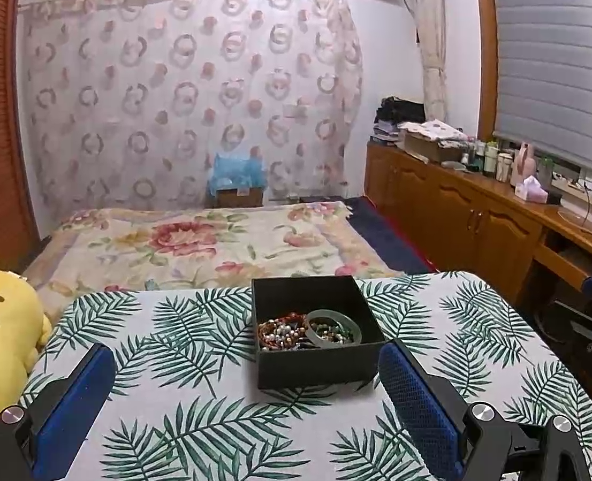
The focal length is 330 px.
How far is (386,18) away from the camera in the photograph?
201.2 centimetres

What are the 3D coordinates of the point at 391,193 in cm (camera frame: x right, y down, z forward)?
(65.7, -32.2, 218.7)

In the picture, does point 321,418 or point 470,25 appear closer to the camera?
point 321,418

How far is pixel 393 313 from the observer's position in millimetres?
439

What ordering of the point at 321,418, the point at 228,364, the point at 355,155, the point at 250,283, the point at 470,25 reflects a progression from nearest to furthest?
the point at 321,418 → the point at 228,364 → the point at 250,283 → the point at 470,25 → the point at 355,155

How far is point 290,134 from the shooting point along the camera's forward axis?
2.181 metres

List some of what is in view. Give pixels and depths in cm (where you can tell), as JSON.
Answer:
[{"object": "green bangle", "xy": [334, 328]}, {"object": "black open box", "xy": [316, 364], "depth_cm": 30.2}, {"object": "leaf-print tablecloth", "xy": [195, 450], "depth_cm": 23.5}, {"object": "floral blanket", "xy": [217, 241], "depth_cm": 123.9}]

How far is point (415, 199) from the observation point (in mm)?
1934

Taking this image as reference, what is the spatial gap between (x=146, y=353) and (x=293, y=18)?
7.291ft

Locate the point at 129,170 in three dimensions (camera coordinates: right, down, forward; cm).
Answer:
(-108.2, -47.2, 194.3)

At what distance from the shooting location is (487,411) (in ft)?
0.221

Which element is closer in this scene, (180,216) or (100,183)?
(180,216)

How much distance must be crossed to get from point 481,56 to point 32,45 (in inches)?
113.13

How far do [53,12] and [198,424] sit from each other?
243.0 cm

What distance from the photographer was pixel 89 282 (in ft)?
2.841

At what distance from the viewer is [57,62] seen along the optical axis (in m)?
1.462

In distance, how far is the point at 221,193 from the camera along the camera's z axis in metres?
1.997

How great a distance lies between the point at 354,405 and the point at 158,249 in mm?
1022
